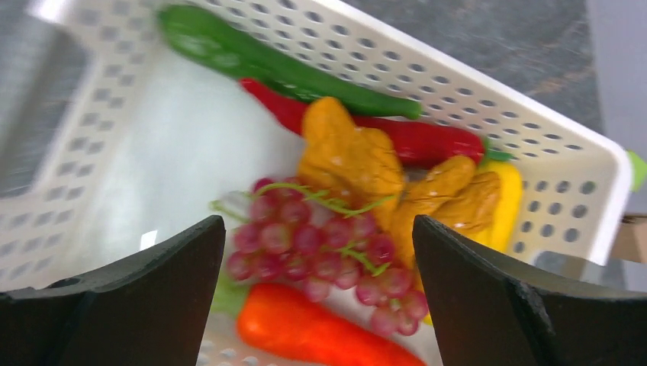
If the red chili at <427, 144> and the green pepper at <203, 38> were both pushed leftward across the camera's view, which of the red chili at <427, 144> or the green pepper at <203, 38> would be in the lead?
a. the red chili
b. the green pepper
b. the green pepper
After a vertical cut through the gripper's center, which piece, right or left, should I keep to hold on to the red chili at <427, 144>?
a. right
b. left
a. right
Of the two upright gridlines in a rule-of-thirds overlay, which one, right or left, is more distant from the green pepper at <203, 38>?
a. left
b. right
b. right
